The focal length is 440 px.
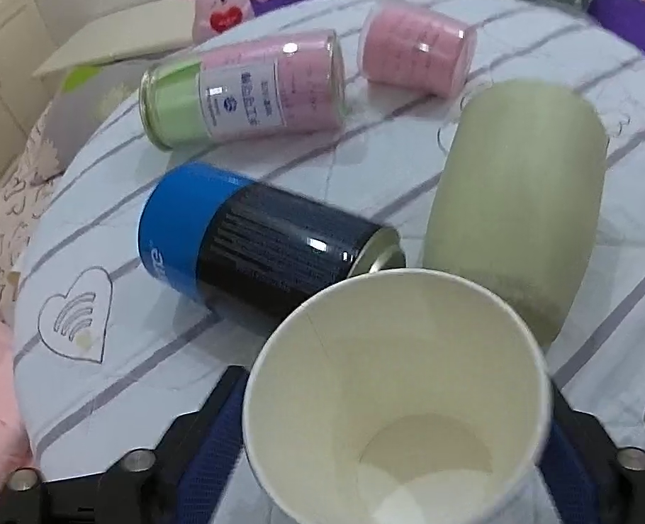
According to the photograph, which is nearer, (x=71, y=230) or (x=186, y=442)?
(x=186, y=442)

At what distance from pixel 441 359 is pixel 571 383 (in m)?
0.082

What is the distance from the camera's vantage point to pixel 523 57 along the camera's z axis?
0.971 ft

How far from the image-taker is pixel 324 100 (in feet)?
0.810

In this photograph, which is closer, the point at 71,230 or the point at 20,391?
the point at 20,391

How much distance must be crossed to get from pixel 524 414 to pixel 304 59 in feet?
0.727

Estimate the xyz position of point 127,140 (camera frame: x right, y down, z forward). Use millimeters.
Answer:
(-164, -99, 328)

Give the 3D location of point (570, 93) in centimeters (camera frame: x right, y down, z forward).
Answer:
(10.6, -7.4, 15.8)

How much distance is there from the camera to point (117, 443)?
0.610 ft

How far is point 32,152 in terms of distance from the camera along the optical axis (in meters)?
1.195

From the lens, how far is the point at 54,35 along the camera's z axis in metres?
1.547

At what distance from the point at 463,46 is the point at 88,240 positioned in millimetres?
278

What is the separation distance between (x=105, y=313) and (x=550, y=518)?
0.244 m

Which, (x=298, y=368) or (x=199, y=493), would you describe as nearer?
(x=199, y=493)

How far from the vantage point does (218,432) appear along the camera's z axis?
9.2 cm

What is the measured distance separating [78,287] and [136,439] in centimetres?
11.1

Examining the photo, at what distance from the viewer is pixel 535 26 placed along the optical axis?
321 millimetres

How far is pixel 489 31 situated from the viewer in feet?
1.075

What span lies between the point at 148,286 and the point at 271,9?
71.2 centimetres

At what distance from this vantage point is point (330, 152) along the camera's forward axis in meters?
0.269

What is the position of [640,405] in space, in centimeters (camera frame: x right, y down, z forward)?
(13.3, 6.3, 14.3)

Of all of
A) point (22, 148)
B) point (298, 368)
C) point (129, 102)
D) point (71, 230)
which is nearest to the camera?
point (298, 368)

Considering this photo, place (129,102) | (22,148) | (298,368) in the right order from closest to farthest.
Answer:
(298,368) < (129,102) < (22,148)
